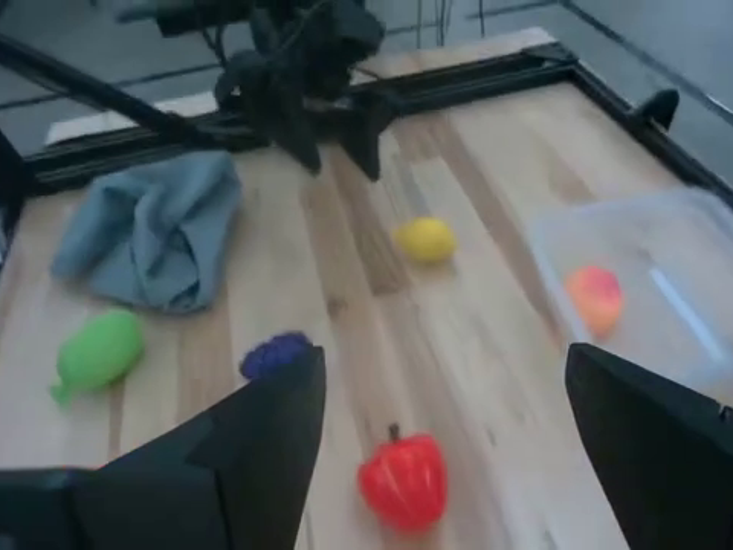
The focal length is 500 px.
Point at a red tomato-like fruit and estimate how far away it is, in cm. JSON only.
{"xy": [403, 474], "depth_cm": 30.1}
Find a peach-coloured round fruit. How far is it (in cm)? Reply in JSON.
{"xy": [593, 289], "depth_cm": 39.8}
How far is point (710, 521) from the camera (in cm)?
6.4
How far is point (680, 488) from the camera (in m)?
0.069
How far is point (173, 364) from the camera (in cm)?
42.6
